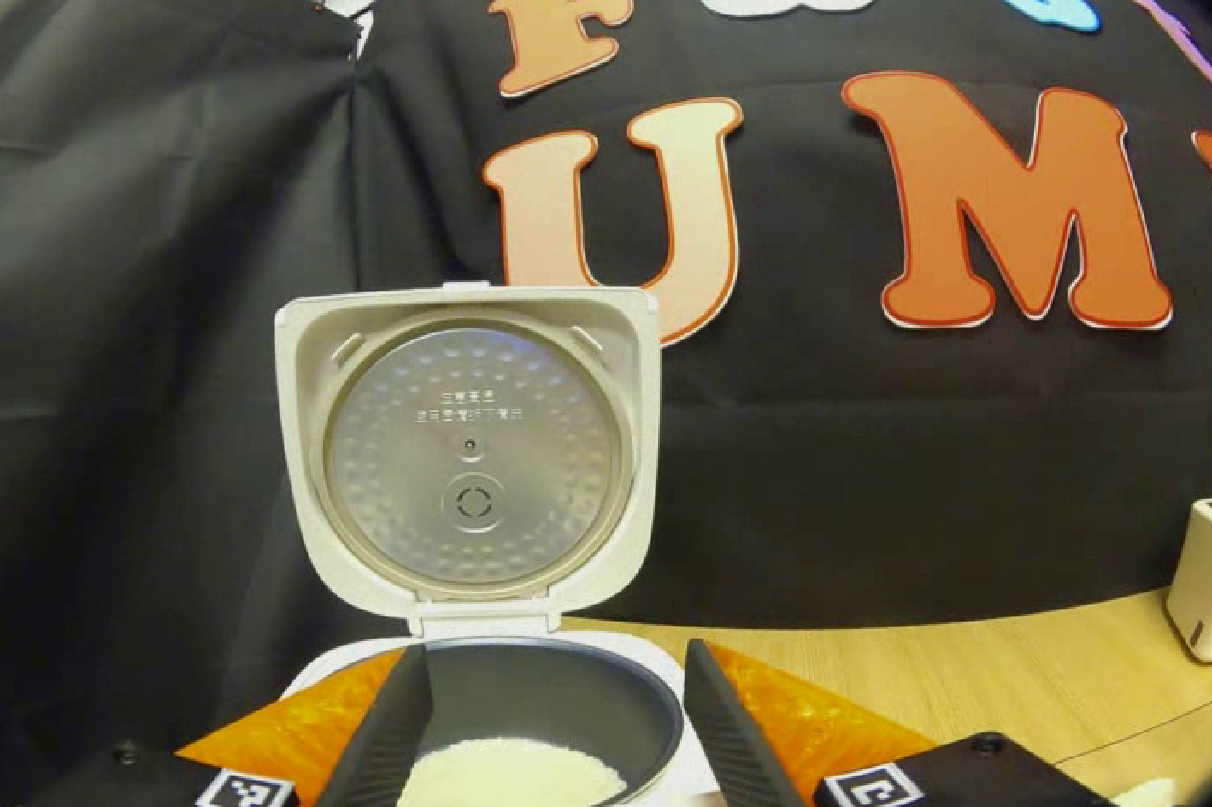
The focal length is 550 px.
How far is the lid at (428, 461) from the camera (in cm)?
36.0
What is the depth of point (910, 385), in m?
0.454
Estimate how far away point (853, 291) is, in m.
0.454
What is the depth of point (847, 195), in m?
0.435
